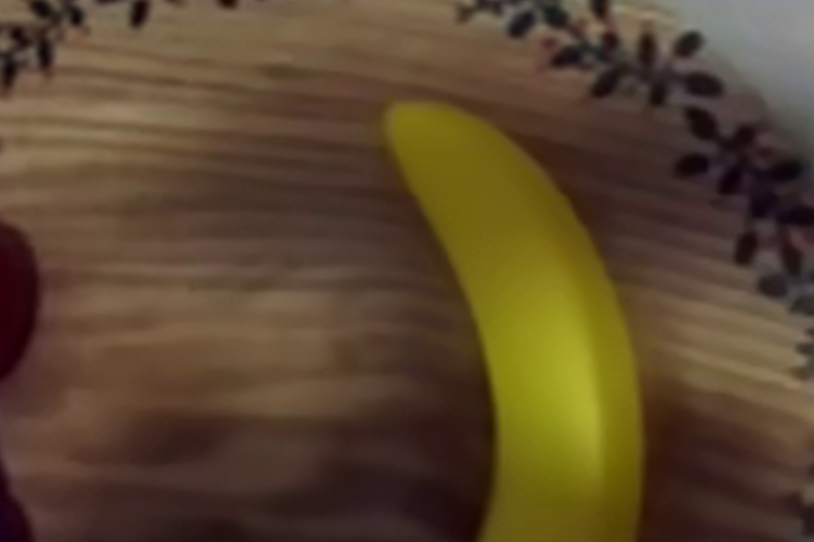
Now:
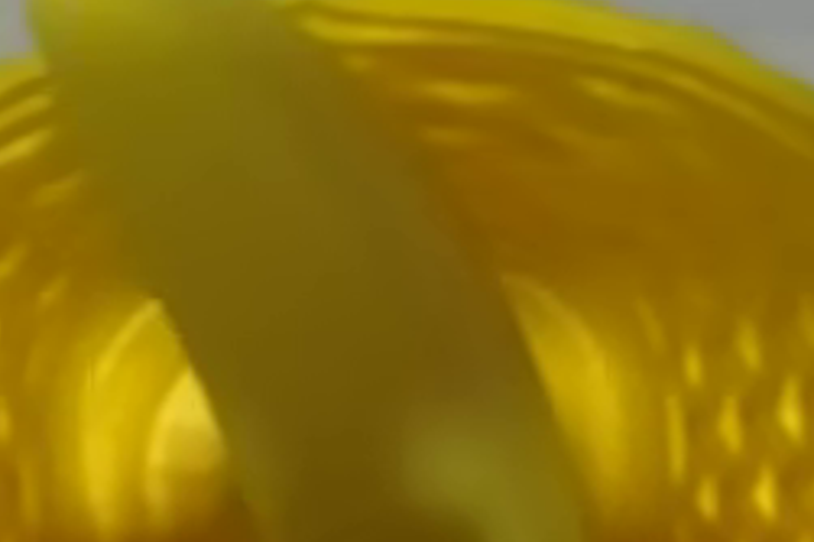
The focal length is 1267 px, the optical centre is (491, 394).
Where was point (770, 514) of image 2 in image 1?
out of view
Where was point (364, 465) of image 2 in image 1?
out of view
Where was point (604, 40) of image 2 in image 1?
out of view
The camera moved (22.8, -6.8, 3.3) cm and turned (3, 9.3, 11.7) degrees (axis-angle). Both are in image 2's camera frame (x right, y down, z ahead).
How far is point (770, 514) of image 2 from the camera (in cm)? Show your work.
Same point in image 1: out of view, so can't triangulate
Depth ≈ 23.7 cm
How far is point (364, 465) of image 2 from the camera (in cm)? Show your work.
Same point in image 1: out of view, so can't triangulate
Depth ≈ 12.7 cm
